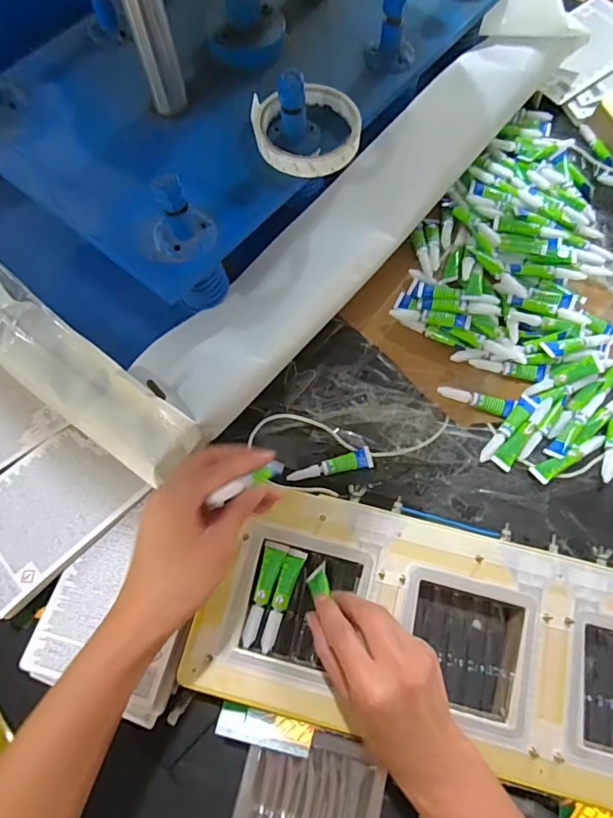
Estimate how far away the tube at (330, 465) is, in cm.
47.2
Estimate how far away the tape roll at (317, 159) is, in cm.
41.9
